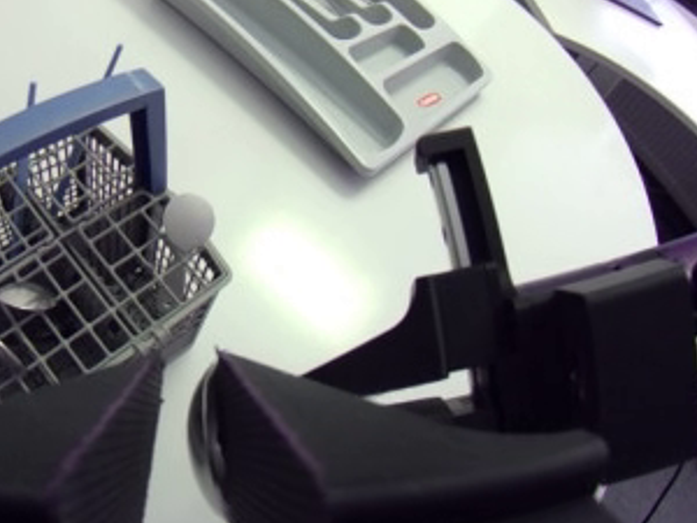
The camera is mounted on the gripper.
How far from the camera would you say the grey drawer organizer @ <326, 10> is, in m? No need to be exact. 0.61 m.
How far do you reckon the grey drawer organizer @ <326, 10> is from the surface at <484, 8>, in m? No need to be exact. 0.34 m.
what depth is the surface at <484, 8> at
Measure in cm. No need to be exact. 79 cm.
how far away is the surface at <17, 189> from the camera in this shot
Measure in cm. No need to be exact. 24 cm.
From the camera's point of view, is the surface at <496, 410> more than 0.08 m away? Yep.
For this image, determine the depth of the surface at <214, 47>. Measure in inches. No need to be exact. 20 in.
